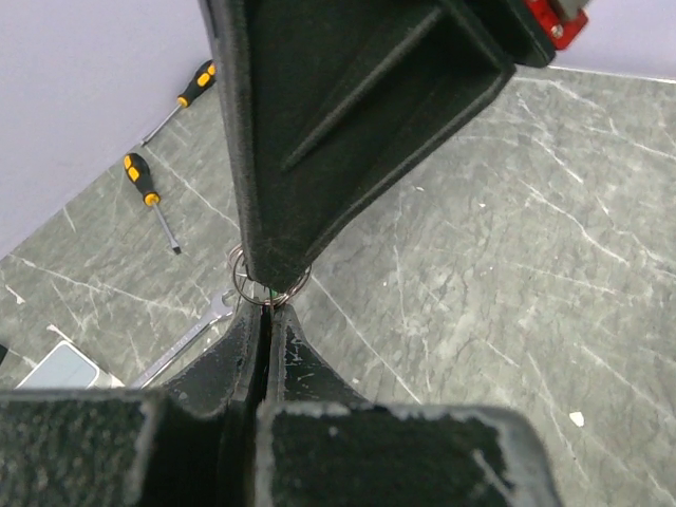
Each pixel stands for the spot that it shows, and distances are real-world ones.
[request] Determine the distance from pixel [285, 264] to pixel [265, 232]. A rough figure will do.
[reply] 12 mm
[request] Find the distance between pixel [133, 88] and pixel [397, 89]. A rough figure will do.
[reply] 639 mm
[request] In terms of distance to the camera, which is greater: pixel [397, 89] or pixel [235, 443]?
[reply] pixel [397, 89]
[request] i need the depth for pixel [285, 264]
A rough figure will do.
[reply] 124 mm
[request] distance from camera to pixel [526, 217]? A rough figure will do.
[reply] 461 mm
